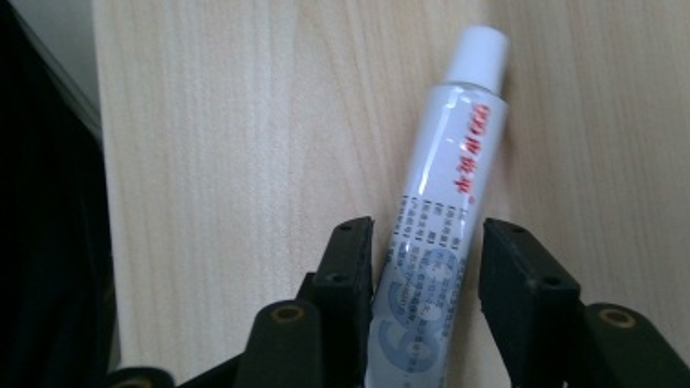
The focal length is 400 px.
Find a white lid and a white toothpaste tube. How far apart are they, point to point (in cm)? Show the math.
White lid: at (478, 64), depth ≈ 10.9 cm
White toothpaste tube: at (462, 127), depth ≈ 9.9 cm
Gap in the image plane ≈ 2.0 cm
Depth gap = 10.9 - 9.9 = 1.0 cm
Total distance = sqrt(gap in the image plane^2 + depth gap^2) = sqrt(2.0^2 + 1.0^2) = 2.2 cm
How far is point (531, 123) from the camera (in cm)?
11.7
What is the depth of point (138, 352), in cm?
12.1
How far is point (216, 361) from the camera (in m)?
0.119
